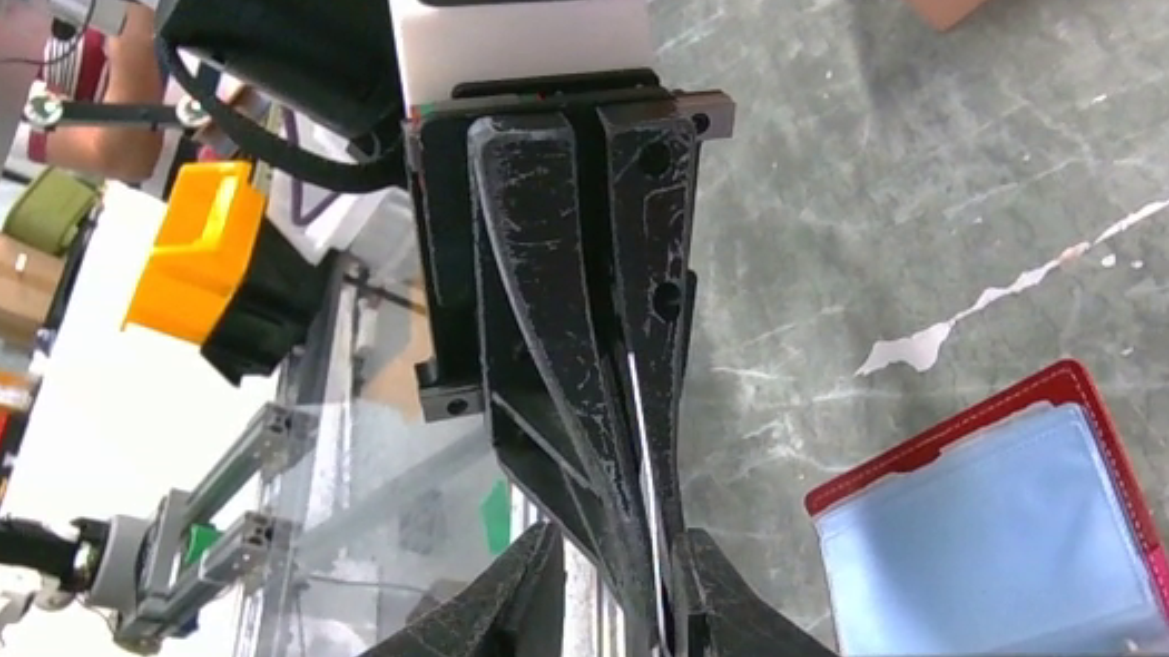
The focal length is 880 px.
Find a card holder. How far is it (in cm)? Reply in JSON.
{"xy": [994, 537], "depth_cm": 24.9}
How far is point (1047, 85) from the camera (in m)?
0.29
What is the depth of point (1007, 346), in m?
0.28
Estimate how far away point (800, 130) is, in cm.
39.0
